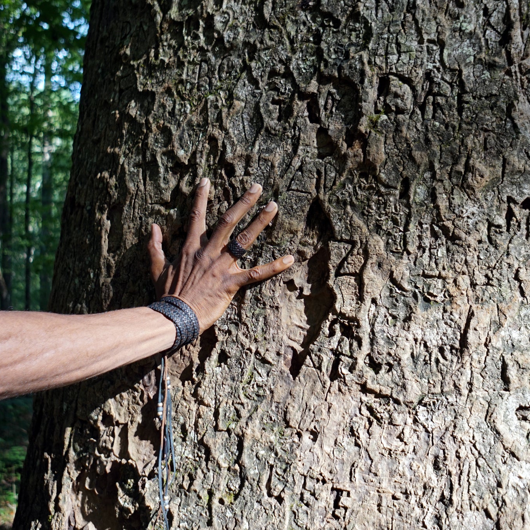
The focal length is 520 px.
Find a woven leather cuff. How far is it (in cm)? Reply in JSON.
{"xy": [178, 319], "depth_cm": 63.3}
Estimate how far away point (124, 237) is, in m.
0.710
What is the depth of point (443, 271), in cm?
59.9
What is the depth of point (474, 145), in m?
0.592
